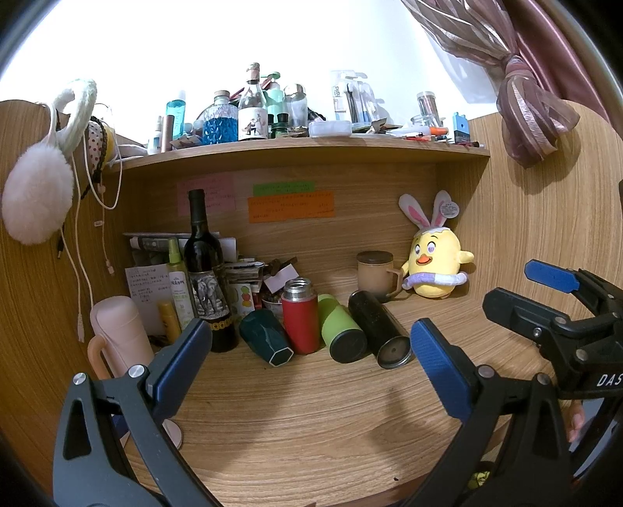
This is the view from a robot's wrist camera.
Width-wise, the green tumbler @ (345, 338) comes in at 5.9 cm.
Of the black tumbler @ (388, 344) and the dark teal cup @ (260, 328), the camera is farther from the dark teal cup.
